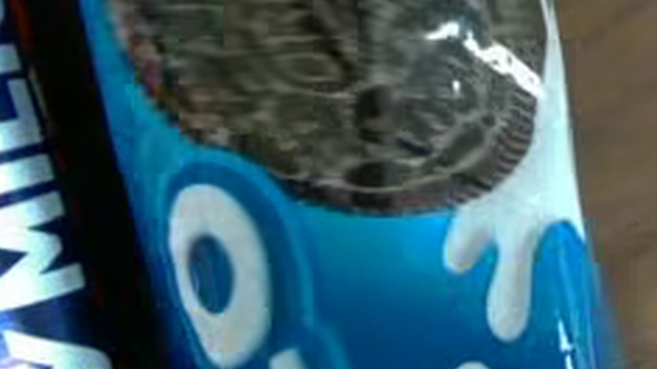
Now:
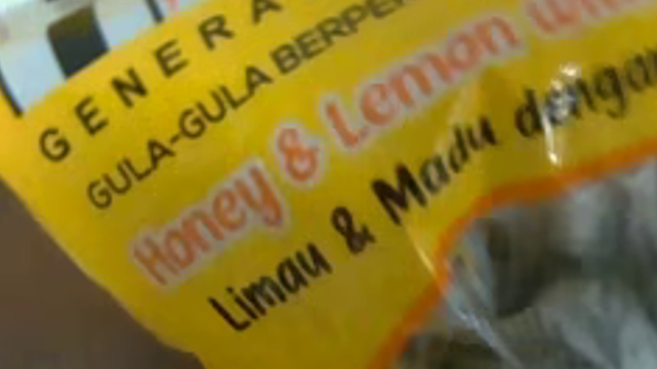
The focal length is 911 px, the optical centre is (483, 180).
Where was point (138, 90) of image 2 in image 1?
out of view
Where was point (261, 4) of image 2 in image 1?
out of view
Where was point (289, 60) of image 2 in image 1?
out of view
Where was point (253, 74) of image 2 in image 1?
out of view
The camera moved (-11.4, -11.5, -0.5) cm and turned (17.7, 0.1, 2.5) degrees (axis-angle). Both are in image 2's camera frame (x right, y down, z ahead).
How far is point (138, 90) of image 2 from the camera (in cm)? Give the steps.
In image 1: out of view, so can't triangulate
Depth: about 9.5 cm
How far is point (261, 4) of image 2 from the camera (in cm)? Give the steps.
In image 1: out of view, so can't triangulate
Depth: about 9.9 cm
